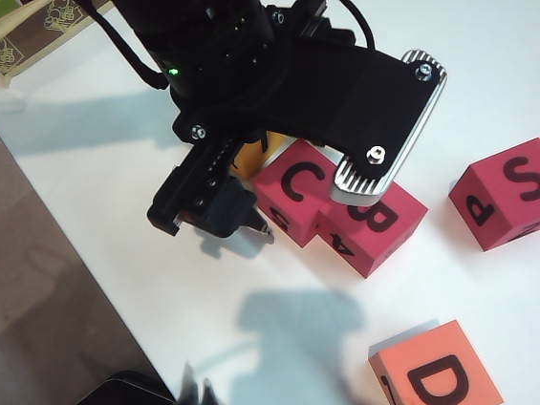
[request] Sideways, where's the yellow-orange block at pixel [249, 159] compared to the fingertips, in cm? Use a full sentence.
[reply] The sideways correction needed to align the end effector with the yellow-orange block at pixel [249, 159] is 1.2 cm right.
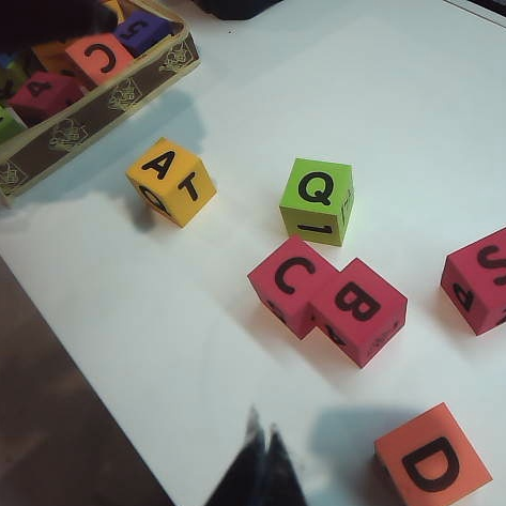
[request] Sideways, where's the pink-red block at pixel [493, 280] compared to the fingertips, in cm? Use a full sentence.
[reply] The sideways correction needed to align the end effector with the pink-red block at pixel [493, 280] is 13.2 cm right.
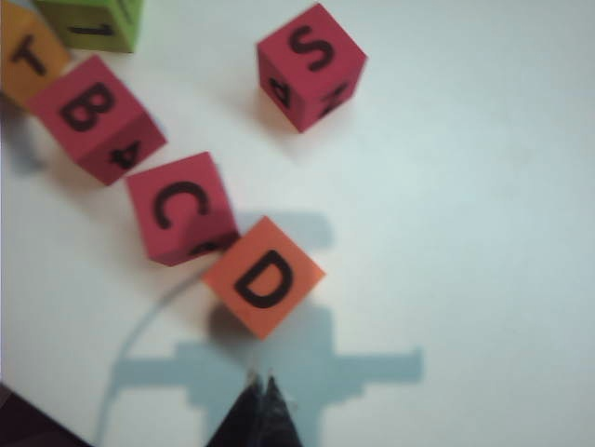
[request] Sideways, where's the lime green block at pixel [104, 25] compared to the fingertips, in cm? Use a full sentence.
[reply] The sideways correction needed to align the end effector with the lime green block at pixel [104, 25] is 12.9 cm left.
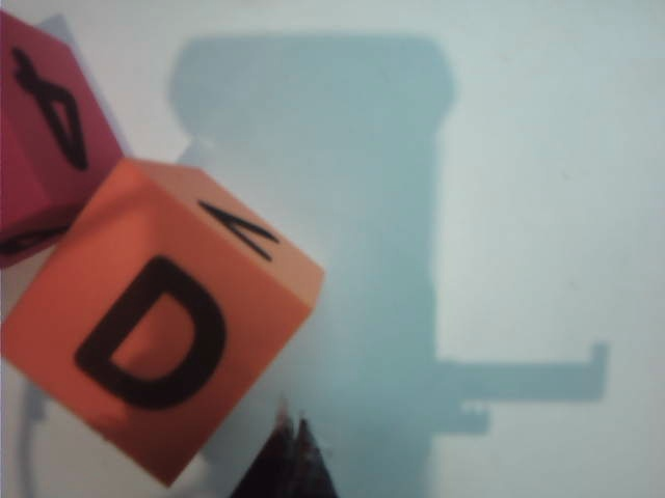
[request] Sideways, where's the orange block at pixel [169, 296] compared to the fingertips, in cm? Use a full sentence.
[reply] The sideways correction needed to align the end effector with the orange block at pixel [169, 296] is 2.7 cm left.
